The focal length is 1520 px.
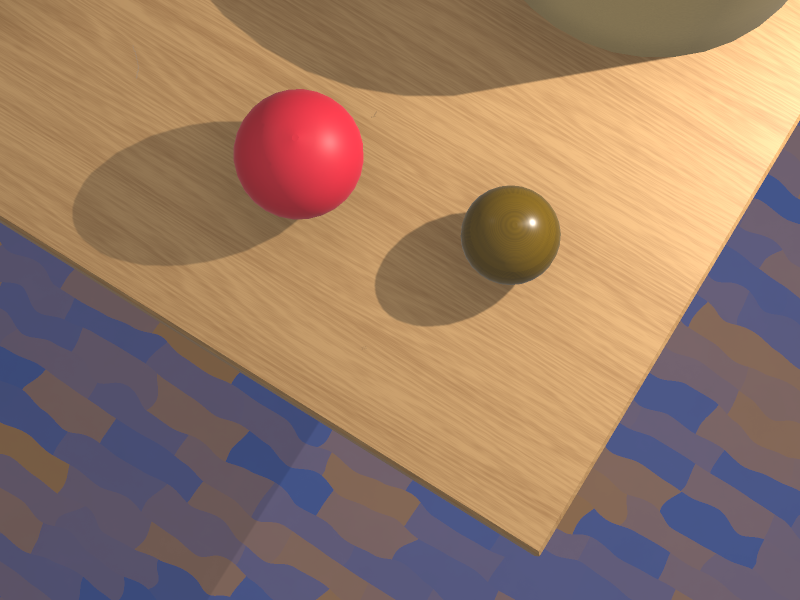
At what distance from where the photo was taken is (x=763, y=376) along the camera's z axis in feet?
5.23

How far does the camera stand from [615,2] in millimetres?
752

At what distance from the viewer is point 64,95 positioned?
0.82 m

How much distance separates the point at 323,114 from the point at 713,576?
96.1cm

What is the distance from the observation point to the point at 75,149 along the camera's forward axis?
0.81m

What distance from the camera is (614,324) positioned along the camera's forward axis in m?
0.80

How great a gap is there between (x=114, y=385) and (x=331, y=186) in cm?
88.0

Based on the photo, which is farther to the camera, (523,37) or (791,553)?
(791,553)

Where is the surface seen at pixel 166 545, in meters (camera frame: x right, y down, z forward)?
(-0.240, 0.252, 1.560)

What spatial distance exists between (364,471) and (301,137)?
867 millimetres

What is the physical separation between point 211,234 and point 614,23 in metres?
0.24

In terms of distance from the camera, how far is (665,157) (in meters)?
0.82

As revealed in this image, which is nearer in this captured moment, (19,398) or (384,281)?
(384,281)

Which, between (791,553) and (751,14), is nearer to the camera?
(751,14)

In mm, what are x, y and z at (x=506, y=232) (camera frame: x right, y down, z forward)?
(53, -34, 757)

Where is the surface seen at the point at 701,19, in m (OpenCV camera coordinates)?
(0.151, -0.140, 0.761)

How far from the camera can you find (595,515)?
1.57 meters

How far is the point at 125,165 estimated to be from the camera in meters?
0.81

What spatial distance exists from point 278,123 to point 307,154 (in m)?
0.02

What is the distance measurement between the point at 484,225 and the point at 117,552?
91.3 centimetres

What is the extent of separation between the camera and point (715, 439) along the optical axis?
1.58m
